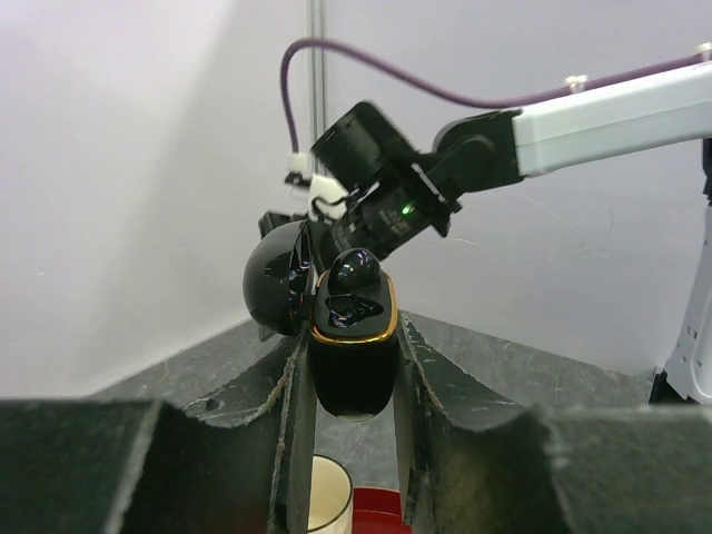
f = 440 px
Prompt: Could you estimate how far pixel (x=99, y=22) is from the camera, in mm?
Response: 601 millimetres.

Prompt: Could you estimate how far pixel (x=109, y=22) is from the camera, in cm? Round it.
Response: 61 centimetres.

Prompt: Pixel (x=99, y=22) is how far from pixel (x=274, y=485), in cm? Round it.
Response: 75 centimetres.

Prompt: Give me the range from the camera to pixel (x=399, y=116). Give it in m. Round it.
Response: 0.88 metres.

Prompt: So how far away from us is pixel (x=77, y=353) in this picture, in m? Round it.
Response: 0.67 metres.

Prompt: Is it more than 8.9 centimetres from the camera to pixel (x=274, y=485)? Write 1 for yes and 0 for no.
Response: 0

